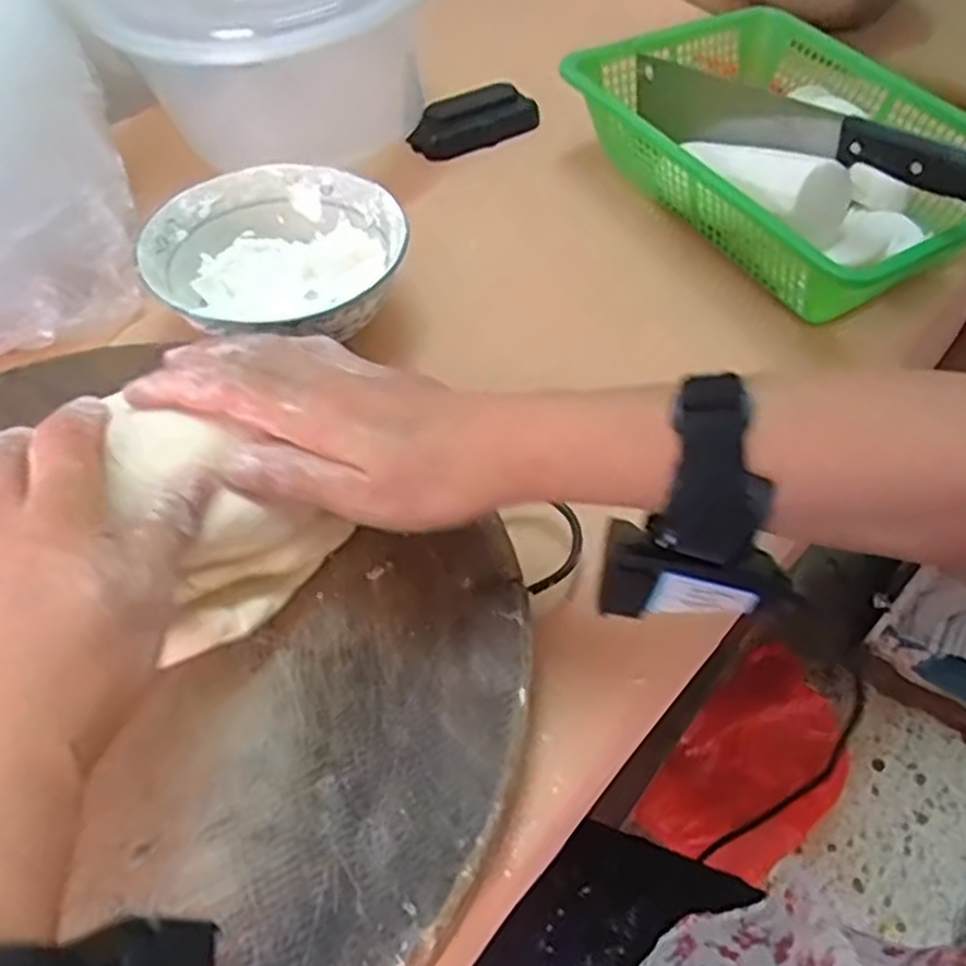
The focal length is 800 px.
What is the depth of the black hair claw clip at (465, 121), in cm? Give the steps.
Edges: (407, 142), (535, 101)
Physical size ≈ 10.8 cm
Size in pixels = √((535 - 407)² + (142 - 101)²) = 134 px
Depth = focal length × physical size / size in pixels = 800 × 10.8 / 134 = 64.5 cm
